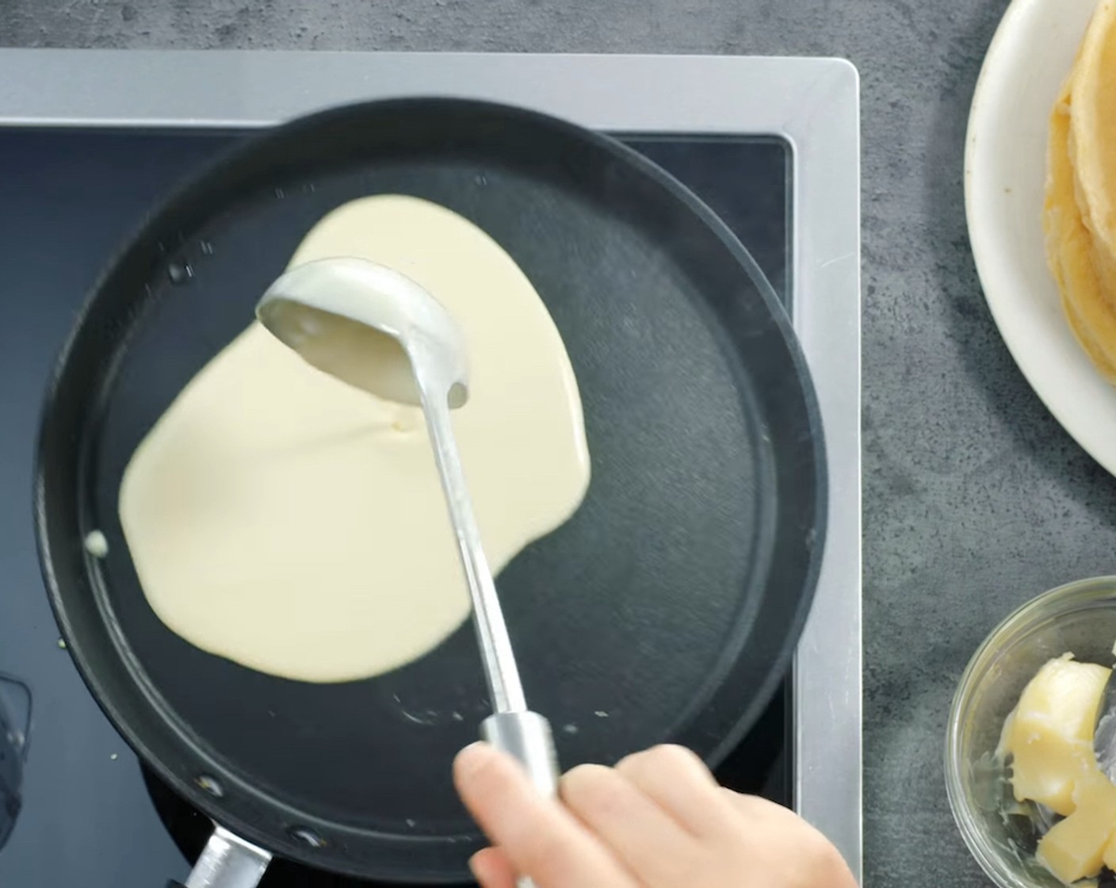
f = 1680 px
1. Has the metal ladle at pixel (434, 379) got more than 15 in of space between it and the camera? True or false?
true
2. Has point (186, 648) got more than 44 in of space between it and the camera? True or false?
false
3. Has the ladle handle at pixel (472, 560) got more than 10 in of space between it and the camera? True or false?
true
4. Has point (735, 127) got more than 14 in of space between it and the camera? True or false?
true
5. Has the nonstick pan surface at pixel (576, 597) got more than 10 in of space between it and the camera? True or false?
true
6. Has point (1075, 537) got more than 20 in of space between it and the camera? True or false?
true
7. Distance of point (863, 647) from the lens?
roughly 24.8 in
